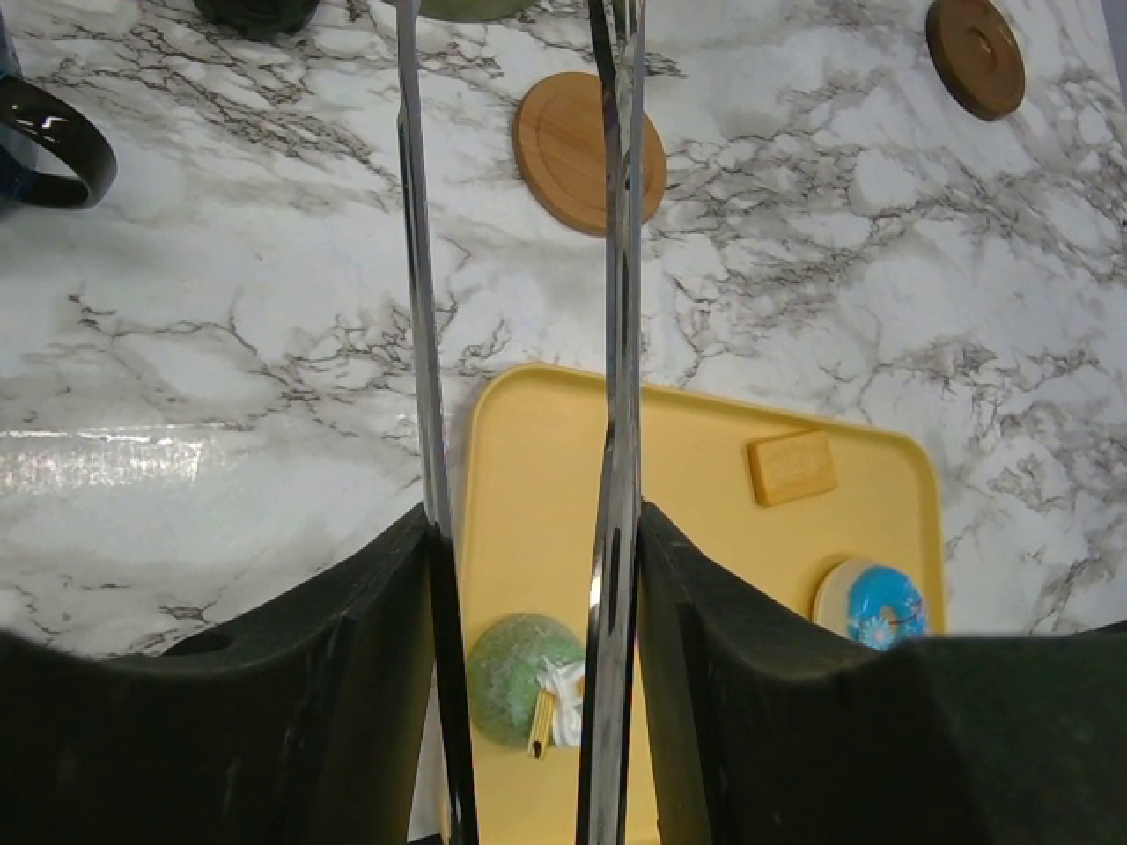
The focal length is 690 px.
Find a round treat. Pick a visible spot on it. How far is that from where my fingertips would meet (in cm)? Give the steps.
Where the fingertips would meet: at (538, 518), depth ≈ 14.9 cm
Round treat: at (502, 668), depth ≈ 27.6 cm
Ahead = object depth - fingertip depth = 27.6 - 14.9 = 12.7 cm
Right of the fingertips ≈ -2.0 cm
Down from the fingertips ≈ 7.6 cm
Total distance = sqrt(ahead^2 + right^2 + down^2) = sqrt(12.7^2 + (-2.0)^2 + 7.6^2) = 14.9 cm
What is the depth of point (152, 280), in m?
0.265
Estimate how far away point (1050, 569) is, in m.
0.493
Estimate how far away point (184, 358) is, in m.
0.265
